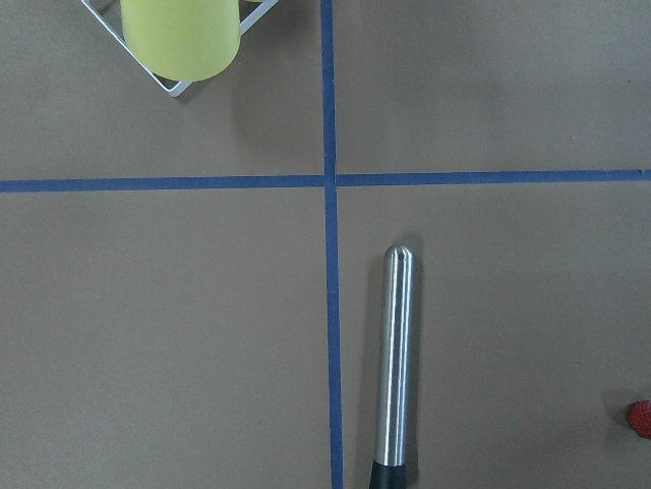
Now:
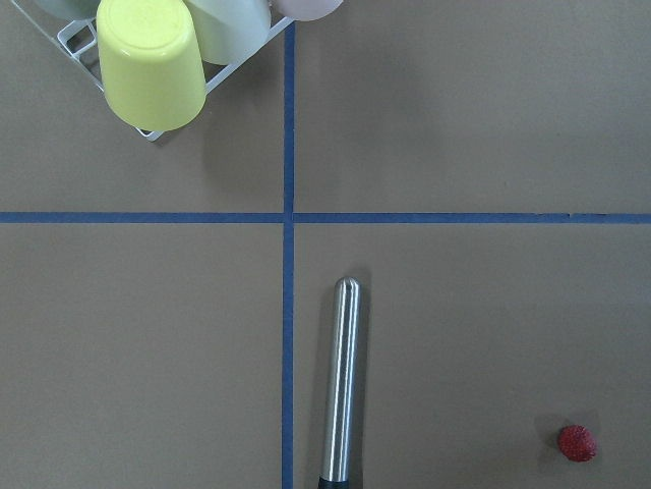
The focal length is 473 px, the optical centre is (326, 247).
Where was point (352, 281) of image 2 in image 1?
[404, 249]
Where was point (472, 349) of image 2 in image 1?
[535, 321]
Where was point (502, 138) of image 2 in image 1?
[568, 85]
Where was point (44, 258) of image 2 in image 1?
[61, 231]
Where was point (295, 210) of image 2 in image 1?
[337, 171]
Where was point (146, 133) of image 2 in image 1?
[170, 87]
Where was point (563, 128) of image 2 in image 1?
[635, 73]
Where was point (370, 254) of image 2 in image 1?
[422, 219]
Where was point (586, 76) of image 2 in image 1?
out of view
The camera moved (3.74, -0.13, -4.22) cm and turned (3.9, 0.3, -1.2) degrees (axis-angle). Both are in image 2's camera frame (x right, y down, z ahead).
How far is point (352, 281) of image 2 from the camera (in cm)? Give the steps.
Same point in image 1: (404, 249)
Lens distortion: small
Without the rotation = (404, 249) rotated by (-3.9, -0.3, 1.2) degrees = (401, 283)
Disparity in x = 401 - 352 = 49 px
Pixels from centre = 401 - 326 = 75 px
Depth = (focal length * move right - pixels from centre * move ahead) / disparity = (473 * 3.74 - 75 * (-4.22)) / 49 = (1769.02 - (-316.5)) / 49 = 2085.52 / 49 = 42.6 cm
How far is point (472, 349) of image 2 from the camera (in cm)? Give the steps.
Same point in image 1: (535, 321)
Lens distortion: small
Without the rotation = (535, 321) rotated by (-3.9, -0.3, 1.2) degrees = (533, 359)
Disparity in x = 533 - 472 = 61 px
Pixels from centre = 533 - 326 = 207 px
Depth = (focal length * move right - pixels from centre * move ahead) / disparity = (473 * 3.74 - 207 * (-4.22)) / 61 = (1769.02 - (-873.54)) / 61 = 2642.56 / 61 = 43.3 cm
